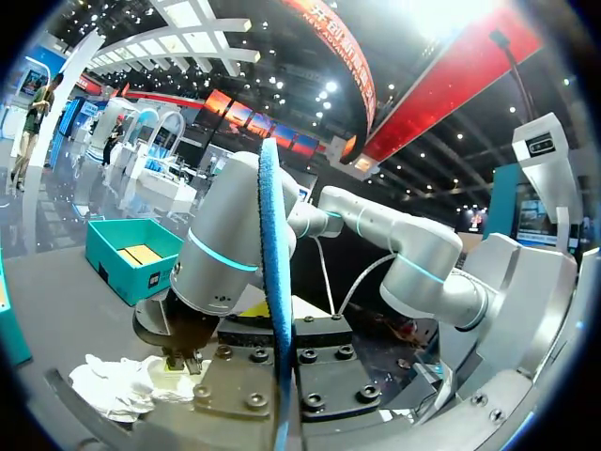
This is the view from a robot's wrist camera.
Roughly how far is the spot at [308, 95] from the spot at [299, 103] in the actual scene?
0.68 m

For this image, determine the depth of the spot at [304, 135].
6.74 m

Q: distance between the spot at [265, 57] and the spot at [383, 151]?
4.87 m

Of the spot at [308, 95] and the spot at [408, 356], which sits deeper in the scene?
the spot at [308, 95]

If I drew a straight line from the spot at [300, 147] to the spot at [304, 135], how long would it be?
0.47 m

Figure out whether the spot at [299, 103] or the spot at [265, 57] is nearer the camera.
the spot at [265, 57]

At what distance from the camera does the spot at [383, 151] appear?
6.00 m

